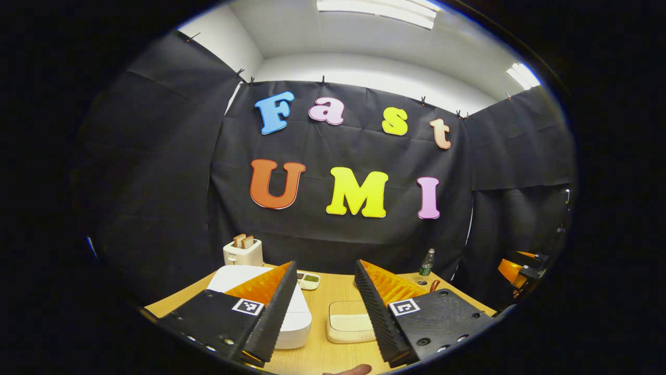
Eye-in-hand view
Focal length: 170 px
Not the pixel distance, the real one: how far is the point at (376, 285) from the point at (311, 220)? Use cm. 78.6 centimeters
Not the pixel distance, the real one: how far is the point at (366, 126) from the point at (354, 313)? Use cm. 103.6 centimeters
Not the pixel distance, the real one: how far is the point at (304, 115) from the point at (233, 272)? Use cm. 95.0 centimeters
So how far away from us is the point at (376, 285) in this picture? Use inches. 3.5 inches
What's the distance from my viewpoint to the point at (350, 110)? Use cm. 90.5 centimeters
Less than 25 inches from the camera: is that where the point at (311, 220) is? no
